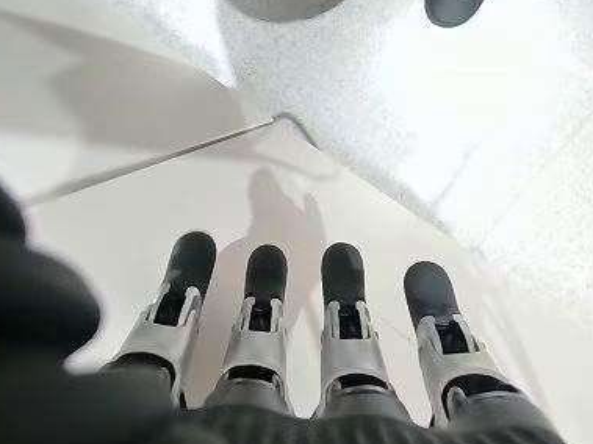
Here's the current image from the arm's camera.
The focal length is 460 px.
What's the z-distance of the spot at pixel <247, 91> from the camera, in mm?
Roughly 579 millimetres.
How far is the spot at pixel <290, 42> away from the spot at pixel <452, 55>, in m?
Roughly 0.181 metres.
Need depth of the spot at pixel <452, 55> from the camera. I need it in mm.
Roughly 548 millimetres.
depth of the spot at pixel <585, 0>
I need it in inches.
Roughly 20.5 inches.
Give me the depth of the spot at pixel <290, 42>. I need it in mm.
Roughly 558 millimetres.
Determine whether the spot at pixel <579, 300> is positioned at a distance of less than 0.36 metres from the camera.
No.
